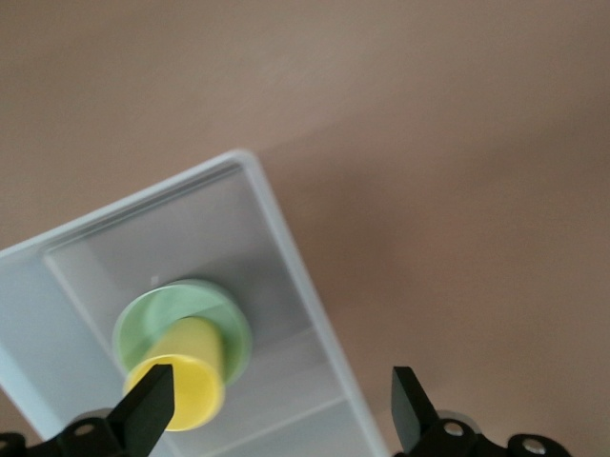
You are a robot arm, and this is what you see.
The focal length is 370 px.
cup position in the image ... [181, 376]
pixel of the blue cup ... can't see any blue cup
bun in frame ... no
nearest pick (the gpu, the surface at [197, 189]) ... not in view
the bowl depth (from camera) (m) ... 0.353
